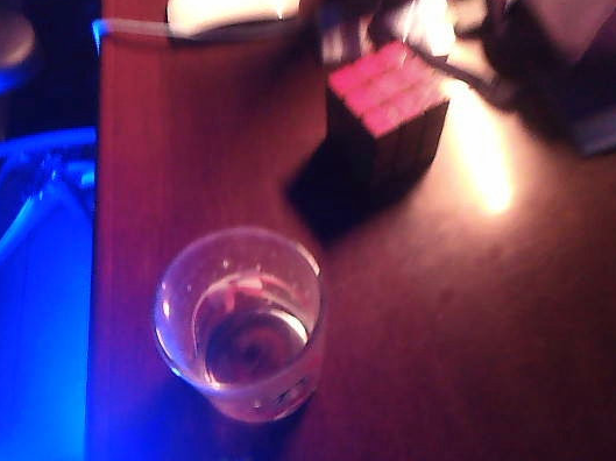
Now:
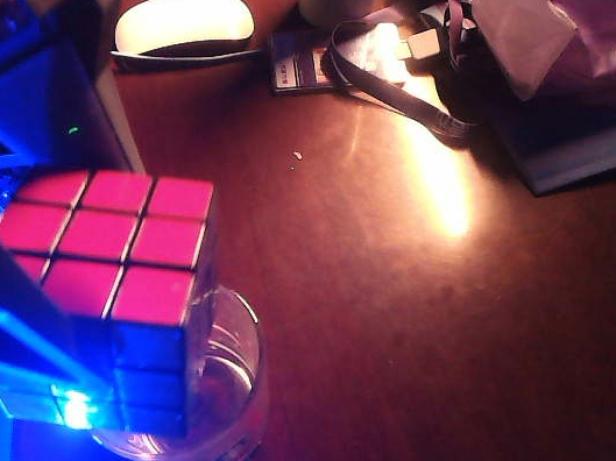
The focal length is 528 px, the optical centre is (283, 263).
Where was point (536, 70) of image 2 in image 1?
[583, 33]
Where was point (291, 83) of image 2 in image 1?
[337, 52]
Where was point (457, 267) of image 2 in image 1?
[504, 227]
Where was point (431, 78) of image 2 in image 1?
[478, 42]
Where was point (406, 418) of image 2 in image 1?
[456, 368]
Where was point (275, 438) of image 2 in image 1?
[330, 385]
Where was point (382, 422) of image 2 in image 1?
[432, 371]
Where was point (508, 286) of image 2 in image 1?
[555, 245]
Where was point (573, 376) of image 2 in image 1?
out of view
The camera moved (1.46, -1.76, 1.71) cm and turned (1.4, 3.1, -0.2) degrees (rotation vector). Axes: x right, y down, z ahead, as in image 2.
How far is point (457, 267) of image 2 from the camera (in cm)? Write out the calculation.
In image 1: (504, 227)
Lens distortion: small
Corrected for the turn = (504, 227) rotated by (-1.4, -3.1, 0.2) degrees = (471, 241)
Disparity in y = 241 − 267 = -26 px
Pixels from centre = 241 − 263 = -22 px
Depth = (focal length × move down − pixels from centre × move ahead) / disparity = (528 × (-1.76) − (-22) × 1.71) / (-26) = (-929.28 − (-37.62)) / (-26) = -891.66 / (-26) = 34.3 cm
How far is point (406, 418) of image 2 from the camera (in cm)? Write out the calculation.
In image 1: (456, 368)
Lens distortion: small
Corrected for the turn = (456, 368) rotated by (-1.4, -3.1, 0.2) degrees = (425, 380)
Disparity in y = 380 − 418 = -38 px
Pixels from centre = 380 − 263 = 117 px
Depth = (focal length × move down − pixels from centre × move ahead) / disparity = (528 × (-1.76) − 117 × 1.71) / (-38) = (-929.28 − 200.07) / (-38) = -1129.35 / (-38) = 29.7 cm
